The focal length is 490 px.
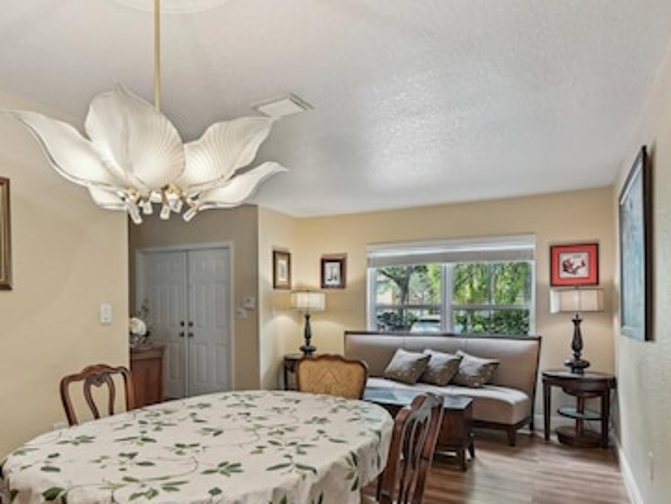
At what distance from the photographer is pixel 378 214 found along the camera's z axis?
19.6 feet

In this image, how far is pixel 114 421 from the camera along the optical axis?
71.9 inches

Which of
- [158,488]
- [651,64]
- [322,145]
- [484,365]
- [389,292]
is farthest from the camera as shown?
[389,292]

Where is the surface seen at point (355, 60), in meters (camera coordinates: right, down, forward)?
(0.07, -0.87, 2.41)

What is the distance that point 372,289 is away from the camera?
5957mm

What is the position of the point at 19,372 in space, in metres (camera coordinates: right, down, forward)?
(-1.73, 0.66, 2.41)

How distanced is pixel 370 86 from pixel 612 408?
3782mm

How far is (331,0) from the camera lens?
6.41ft

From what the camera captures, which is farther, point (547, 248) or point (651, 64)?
point (547, 248)

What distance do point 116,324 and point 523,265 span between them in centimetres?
410

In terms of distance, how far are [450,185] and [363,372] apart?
2.55 m

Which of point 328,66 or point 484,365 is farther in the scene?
point 484,365

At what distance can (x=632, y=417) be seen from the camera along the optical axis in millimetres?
3258

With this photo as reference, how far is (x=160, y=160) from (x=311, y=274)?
4738 mm

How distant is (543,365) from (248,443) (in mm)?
4279

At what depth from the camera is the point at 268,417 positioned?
200 cm

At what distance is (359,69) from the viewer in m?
2.50

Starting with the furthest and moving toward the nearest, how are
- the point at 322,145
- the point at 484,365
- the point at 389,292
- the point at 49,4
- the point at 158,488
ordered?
the point at 389,292, the point at 484,365, the point at 322,145, the point at 49,4, the point at 158,488

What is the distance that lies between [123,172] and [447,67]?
5.52ft

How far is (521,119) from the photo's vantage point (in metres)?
3.28

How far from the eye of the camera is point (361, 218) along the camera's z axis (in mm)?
6032

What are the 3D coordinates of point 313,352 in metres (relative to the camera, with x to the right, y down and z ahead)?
(-0.30, 1.21, 5.79)

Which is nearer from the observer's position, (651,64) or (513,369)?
(651,64)
